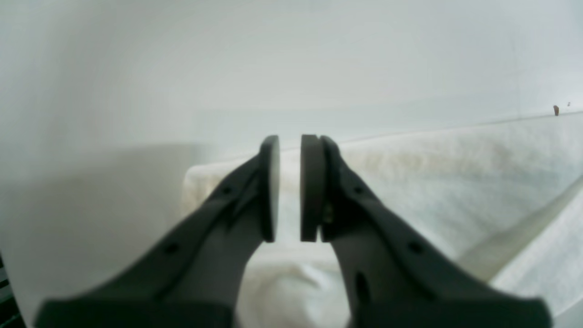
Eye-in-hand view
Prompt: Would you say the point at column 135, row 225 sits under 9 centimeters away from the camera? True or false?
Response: False

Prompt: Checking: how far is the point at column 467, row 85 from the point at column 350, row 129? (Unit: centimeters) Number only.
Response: 7.6

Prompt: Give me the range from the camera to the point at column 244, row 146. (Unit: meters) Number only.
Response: 0.176

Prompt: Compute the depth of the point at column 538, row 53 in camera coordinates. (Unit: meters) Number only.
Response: 0.149

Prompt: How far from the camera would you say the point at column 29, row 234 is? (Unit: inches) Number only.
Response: 8.1

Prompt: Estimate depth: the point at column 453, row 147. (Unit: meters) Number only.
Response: 0.157

